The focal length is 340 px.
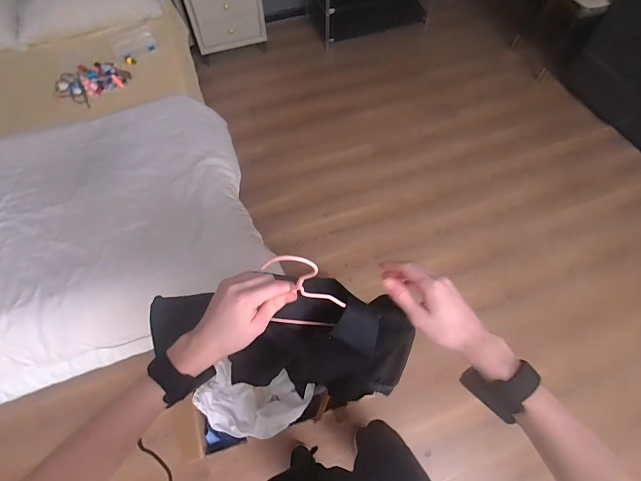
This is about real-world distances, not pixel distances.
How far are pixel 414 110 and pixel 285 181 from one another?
126.3 cm

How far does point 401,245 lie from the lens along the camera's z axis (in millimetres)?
1799

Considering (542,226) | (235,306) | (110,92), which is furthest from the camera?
(542,226)

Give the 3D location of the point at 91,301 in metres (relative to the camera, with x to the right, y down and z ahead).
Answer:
(-0.759, 0.202, 1.130)

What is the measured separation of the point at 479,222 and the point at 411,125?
34.45 inches

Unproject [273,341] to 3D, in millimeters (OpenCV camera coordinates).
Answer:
(-132, 281, 945)

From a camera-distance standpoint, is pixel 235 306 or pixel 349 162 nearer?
pixel 235 306

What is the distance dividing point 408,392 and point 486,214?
120.2 cm

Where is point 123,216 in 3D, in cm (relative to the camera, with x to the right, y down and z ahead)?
(-70.1, -8.4, 120.7)

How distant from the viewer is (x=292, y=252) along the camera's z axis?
1.79 metres

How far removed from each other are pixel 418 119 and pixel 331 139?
2.224ft

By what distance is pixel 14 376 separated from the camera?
3.979 ft

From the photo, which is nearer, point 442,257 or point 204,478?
point 204,478

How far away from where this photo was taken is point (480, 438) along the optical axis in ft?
4.29

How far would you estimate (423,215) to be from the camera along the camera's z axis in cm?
196.0

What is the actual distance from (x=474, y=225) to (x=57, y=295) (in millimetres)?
2008

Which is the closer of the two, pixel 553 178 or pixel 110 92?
pixel 110 92

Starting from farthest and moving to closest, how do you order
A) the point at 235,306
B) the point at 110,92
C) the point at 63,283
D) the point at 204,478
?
the point at 110,92, the point at 204,478, the point at 63,283, the point at 235,306

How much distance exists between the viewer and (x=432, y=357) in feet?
4.66

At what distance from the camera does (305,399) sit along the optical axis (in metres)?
1.20

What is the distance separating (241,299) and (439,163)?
2098 mm

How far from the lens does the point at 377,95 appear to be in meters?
2.70

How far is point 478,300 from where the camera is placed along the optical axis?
178.3cm
